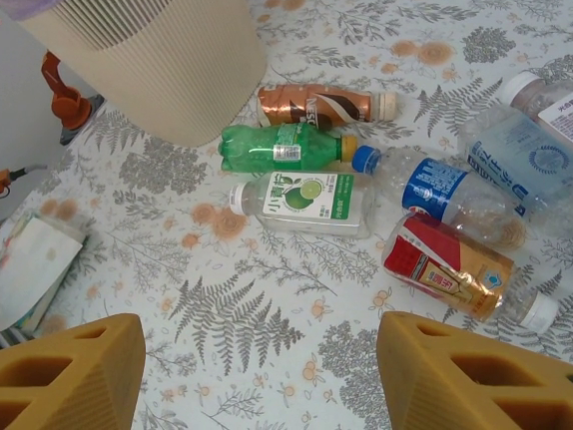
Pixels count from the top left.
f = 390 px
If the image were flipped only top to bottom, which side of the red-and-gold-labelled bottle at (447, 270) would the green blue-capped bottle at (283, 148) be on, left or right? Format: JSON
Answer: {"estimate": "left"}
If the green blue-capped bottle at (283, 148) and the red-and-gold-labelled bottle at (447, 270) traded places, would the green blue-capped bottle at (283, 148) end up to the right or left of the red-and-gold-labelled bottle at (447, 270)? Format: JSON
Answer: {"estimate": "right"}
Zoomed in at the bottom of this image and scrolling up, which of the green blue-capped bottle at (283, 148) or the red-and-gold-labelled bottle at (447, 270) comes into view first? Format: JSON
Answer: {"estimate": "the red-and-gold-labelled bottle"}
